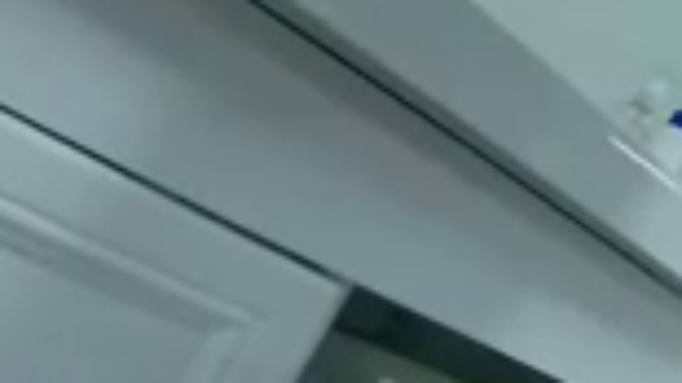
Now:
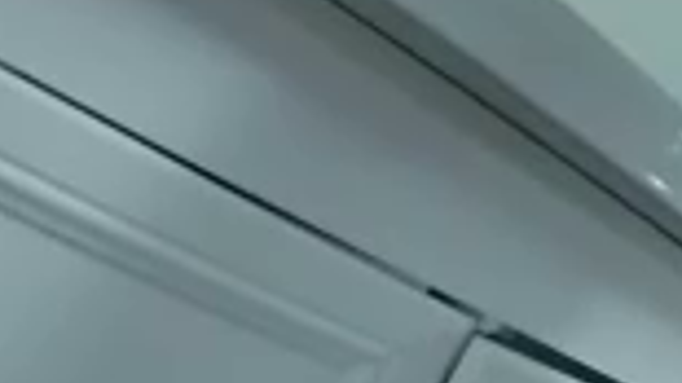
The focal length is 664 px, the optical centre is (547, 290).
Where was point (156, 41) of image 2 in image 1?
[20, 10]
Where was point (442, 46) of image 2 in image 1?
[304, 18]
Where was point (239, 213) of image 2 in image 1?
[103, 182]
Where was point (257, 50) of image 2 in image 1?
[121, 19]
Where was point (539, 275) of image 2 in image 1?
[414, 249]
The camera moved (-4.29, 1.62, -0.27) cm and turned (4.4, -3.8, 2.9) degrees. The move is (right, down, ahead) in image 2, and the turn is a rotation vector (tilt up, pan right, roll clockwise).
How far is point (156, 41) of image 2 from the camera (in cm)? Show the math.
In image 1: (20, 10)
Lens distortion: too large to triangulate
Estimated depth: about 23.9 cm
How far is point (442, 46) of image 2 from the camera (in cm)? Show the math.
In image 1: (304, 18)
Lens distortion: too large to triangulate
Estimated depth: about 27.0 cm
